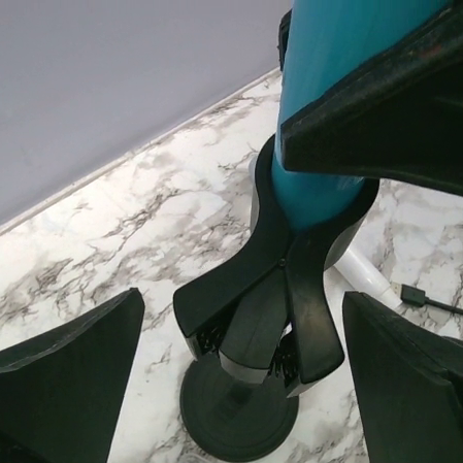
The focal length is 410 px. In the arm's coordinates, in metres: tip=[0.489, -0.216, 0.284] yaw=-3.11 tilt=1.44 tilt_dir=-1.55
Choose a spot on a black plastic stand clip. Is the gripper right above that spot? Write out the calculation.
Black plastic stand clip: pixel (270, 310)
Spot straight below the gripper: (245, 303)
Error right in the image ≈ 0.007 m
Error up in the image ≈ -0.013 m
Image right, in the arm's axes = (cos(yaw), sin(yaw)) = (cos(-3.11), sin(-3.11)) = (-1.000, -0.032)
Image up, in the arm's axes = (-sin(yaw), cos(yaw)) = (0.032, -1.000)
Move = error right · image right + error up · image up = 0.007 · (-1.000, -0.032) + (-0.013) · (0.032, -1.000) = (-0.007, 0.013) m
Goal = tip + move = (0.489, -0.216) + (-0.007, 0.013) = (0.482, -0.203) m
Length of the move = √((-0.007)² + 0.013²) = 0.015 m
Lined up (within 0.02 m)? 0.015 < 0.02, so yes
